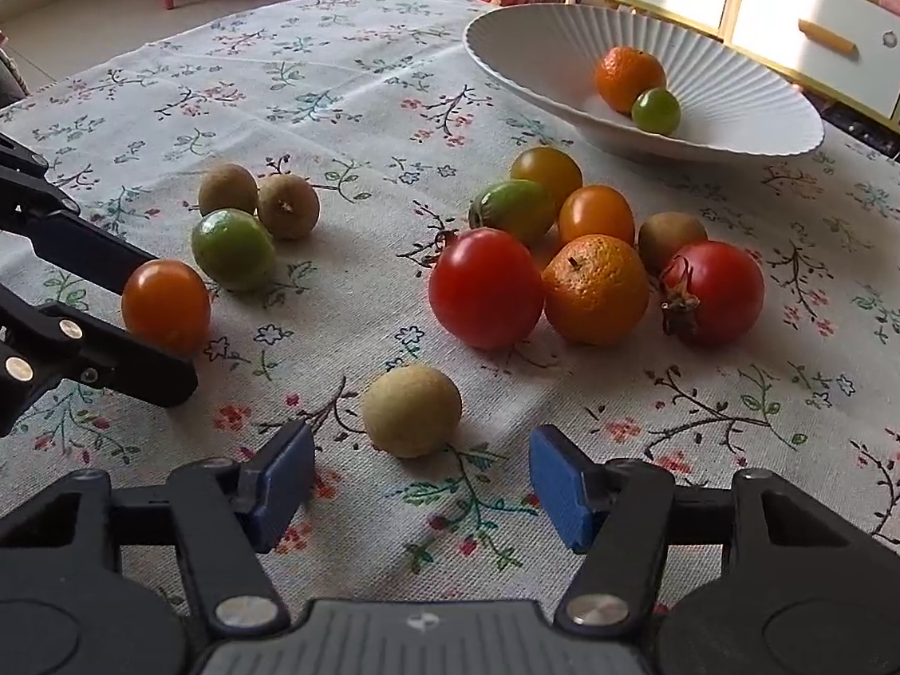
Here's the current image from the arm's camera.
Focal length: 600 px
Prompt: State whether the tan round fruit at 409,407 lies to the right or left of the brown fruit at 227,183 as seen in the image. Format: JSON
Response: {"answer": "right"}

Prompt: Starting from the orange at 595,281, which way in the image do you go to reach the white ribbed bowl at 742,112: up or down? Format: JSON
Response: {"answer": "up"}

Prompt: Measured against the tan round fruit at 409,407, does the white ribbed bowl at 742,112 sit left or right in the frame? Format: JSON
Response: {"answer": "right"}

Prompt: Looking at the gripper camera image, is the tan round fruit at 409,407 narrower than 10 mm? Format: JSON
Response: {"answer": false}

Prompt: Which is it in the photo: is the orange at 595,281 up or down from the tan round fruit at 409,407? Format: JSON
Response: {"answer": "up"}

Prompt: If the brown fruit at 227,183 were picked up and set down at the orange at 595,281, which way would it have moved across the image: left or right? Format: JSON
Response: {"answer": "right"}

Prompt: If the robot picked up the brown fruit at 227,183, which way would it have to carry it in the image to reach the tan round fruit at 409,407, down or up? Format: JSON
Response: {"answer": "down"}

